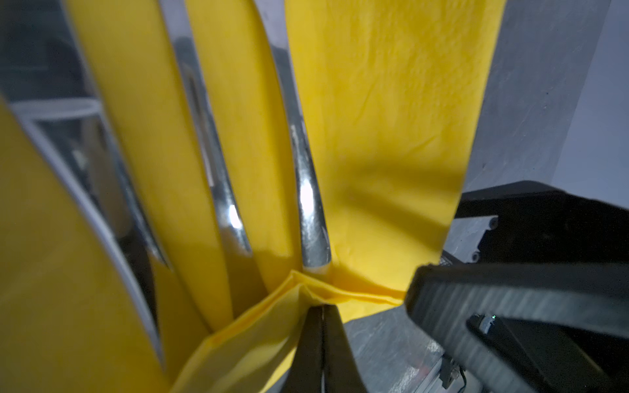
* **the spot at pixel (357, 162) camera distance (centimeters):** 8
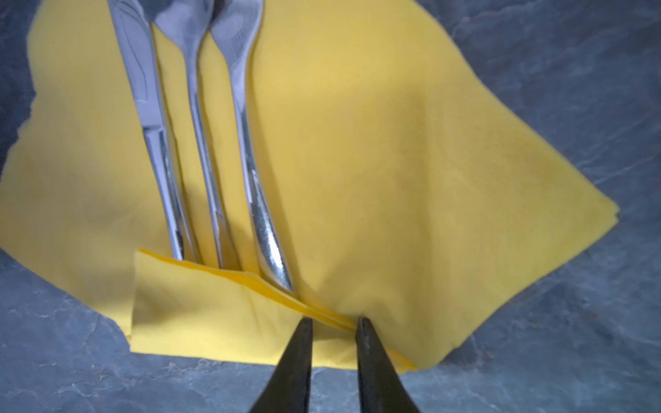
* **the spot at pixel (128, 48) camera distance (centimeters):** 9
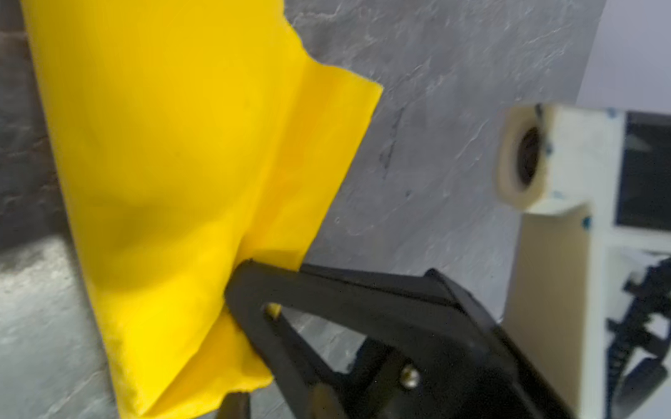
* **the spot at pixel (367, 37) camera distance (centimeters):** 18
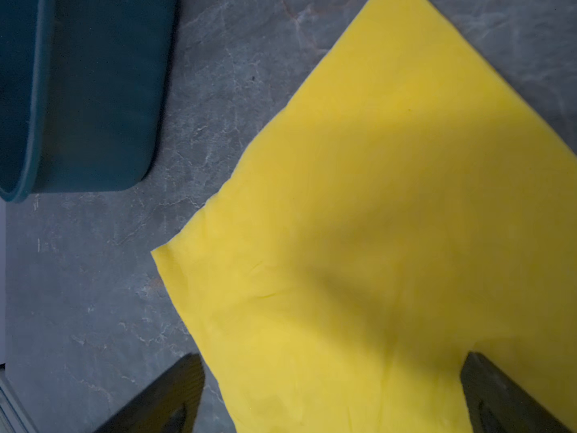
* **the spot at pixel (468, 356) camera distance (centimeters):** 8
